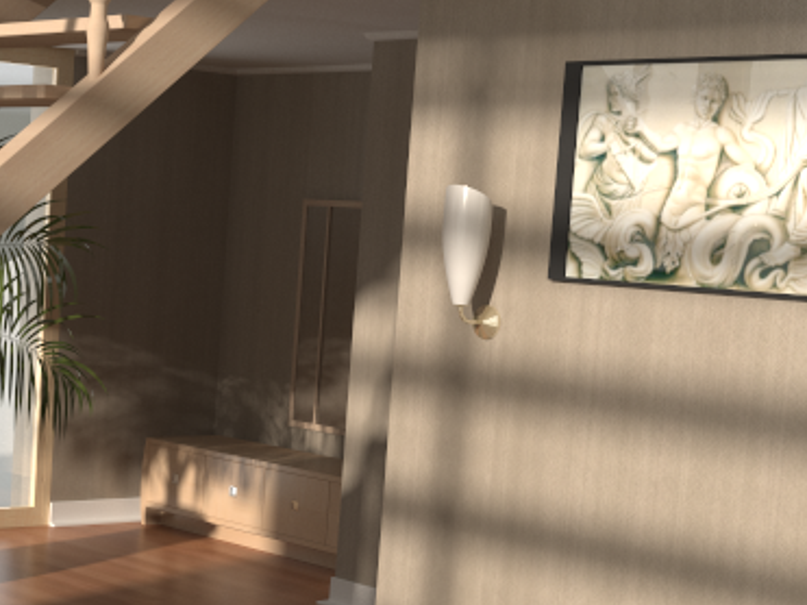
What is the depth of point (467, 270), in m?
4.419
